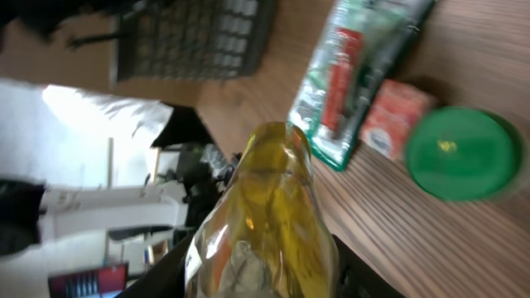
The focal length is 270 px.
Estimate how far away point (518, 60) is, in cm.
21.6
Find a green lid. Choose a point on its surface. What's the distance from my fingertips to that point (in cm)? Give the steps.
Where the fingertips would meet: pixel (261, 246), depth ~ 9.5 cm
Green lid: pixel (462, 153), depth ~ 17.7 cm
Ahead = object depth - fingertip depth = 17.7 - 9.5 = 8.2 cm
Right of the fingertips ~ 13.3 cm
Down from the fingertips ~ -3.1 cm
Total distance = sqrt(ahead**2 + right**2 + down**2) = sqrt(8.2**2 + 13.3**2 + (-3.1)**2) = 15.9 cm
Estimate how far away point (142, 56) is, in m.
0.46
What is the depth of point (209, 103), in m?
0.85
